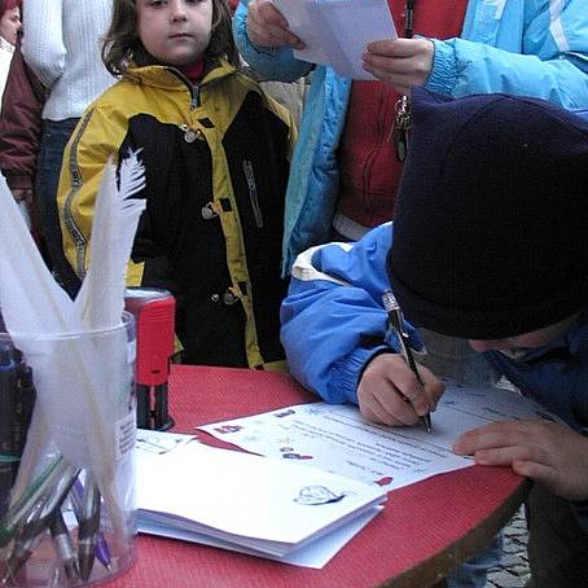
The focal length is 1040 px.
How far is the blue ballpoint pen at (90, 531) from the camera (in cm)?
82.1
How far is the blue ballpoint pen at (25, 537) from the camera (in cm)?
80.6
